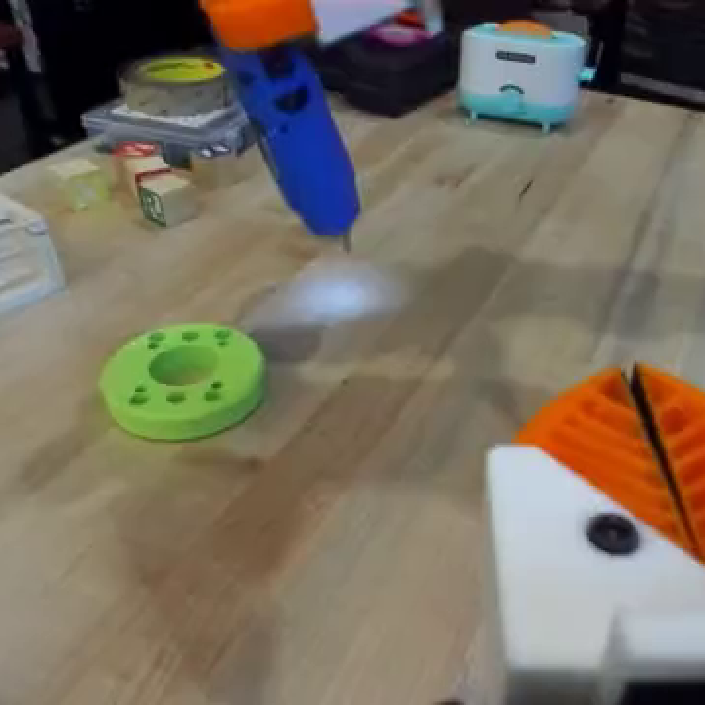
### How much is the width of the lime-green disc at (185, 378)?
8.6 centimeters.

